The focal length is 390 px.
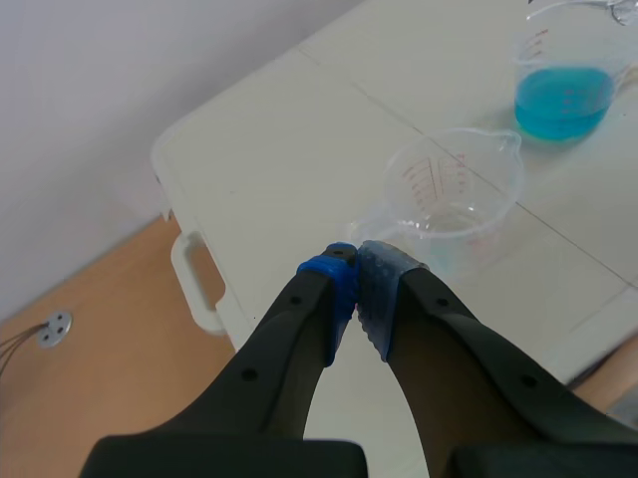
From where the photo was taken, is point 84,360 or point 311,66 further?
point 84,360

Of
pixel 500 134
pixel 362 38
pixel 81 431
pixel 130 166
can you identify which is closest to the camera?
pixel 500 134

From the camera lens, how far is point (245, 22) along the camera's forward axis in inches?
26.22

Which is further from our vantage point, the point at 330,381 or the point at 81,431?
the point at 81,431

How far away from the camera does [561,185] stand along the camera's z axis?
0.330m

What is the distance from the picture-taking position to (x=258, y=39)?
69.6 cm

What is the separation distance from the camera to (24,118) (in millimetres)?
587

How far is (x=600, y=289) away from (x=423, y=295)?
10.54 inches

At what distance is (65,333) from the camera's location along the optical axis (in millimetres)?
716

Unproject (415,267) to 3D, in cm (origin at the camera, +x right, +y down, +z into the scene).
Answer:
(2.1, 0.5, 9.1)

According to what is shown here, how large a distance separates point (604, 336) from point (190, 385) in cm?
52.6

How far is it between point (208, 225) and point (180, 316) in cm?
29.1

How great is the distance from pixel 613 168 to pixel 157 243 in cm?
72.8

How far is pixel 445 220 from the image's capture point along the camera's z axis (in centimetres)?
33.8

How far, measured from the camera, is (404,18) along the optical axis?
0.536 meters

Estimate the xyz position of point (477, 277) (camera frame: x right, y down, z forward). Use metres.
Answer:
(0.123, 0.024, 0.310)

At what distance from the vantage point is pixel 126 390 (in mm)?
614

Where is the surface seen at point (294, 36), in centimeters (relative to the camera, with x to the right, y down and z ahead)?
(-5.1, -39.4, 72.7)

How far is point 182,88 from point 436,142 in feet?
1.789

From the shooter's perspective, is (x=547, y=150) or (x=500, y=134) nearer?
(x=547, y=150)

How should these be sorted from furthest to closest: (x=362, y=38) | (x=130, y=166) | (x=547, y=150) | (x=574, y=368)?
(x=130, y=166) > (x=362, y=38) > (x=547, y=150) > (x=574, y=368)

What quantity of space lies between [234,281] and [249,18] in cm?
51.6

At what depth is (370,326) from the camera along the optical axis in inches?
4.02
